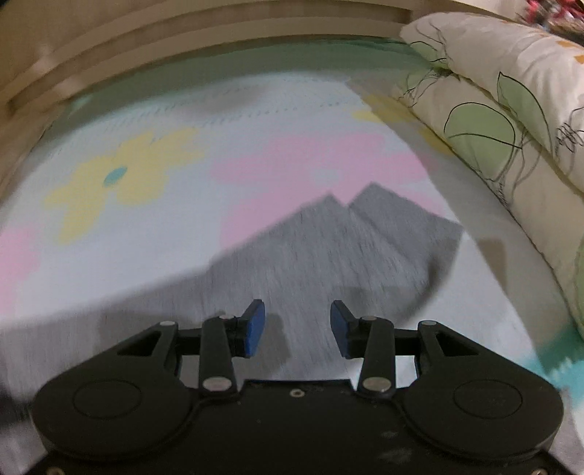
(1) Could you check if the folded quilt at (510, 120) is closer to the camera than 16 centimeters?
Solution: No.
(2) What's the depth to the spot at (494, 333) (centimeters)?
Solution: About 18.8 centimeters.
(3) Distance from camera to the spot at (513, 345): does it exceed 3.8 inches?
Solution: Yes.
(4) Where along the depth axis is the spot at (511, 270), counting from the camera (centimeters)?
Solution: 22.5 centimeters, roughly.
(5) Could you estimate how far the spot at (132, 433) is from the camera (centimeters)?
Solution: Looks like 3.4 centimeters.
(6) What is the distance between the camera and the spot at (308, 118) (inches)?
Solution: I'd say 14.3 inches.
